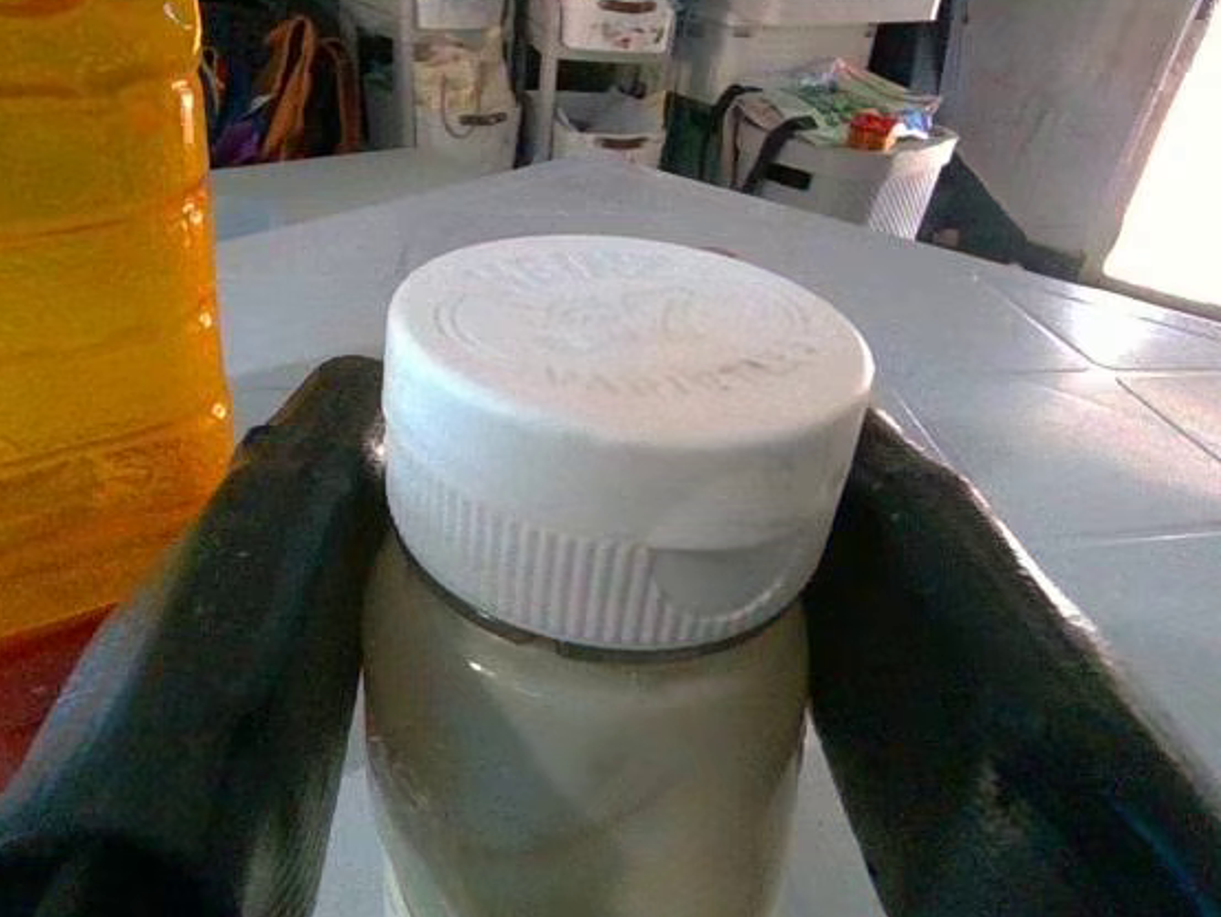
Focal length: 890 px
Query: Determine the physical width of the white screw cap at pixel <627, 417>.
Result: Around 1.3 inches, I'd say.
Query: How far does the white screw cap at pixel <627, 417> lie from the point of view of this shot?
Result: Roughly 2.2 inches from the viewpoint.
